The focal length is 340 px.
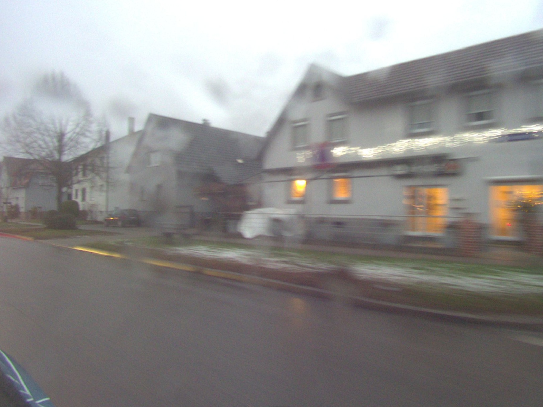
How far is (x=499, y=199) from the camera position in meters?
12.4

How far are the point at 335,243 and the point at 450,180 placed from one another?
5368mm

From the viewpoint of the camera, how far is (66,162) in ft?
74.4

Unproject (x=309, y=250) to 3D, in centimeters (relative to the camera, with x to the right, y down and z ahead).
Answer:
(121, 149, 1088)

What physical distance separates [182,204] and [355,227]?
14.6 metres

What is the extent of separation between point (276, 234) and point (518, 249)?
9600 mm

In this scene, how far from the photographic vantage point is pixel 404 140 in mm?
14688

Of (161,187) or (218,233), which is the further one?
(161,187)

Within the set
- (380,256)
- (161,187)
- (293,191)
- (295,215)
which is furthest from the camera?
(161,187)

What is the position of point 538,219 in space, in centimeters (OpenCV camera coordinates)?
(810, 48, 998)

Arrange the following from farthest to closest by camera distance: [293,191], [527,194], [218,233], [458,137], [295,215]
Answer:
1. [293,191]
2. [218,233]
3. [295,215]
4. [458,137]
5. [527,194]

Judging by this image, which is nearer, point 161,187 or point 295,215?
point 295,215

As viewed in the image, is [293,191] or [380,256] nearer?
[380,256]

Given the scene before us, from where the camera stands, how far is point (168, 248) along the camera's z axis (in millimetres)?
11192

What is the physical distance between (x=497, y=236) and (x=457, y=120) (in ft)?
15.2

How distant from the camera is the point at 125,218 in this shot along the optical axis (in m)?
26.3

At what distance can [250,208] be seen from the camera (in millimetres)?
20035

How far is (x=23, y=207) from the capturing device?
164 ft

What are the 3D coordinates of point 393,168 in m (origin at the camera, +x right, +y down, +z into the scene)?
(5.47, -1.54, 14.95)

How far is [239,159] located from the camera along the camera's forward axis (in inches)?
1205

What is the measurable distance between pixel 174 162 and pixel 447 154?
19191 mm

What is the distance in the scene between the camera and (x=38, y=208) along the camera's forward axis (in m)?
42.1

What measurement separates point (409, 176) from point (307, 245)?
5466 millimetres
